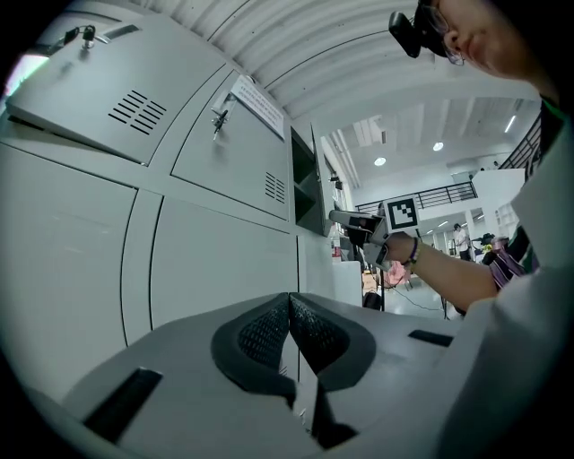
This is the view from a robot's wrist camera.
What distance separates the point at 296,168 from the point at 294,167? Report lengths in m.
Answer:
0.019 m
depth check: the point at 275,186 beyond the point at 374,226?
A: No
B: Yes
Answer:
B
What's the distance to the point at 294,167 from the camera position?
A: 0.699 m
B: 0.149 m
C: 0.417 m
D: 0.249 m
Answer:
A
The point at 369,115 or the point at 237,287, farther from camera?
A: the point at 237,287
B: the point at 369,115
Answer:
B
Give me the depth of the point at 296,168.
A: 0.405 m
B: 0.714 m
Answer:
B
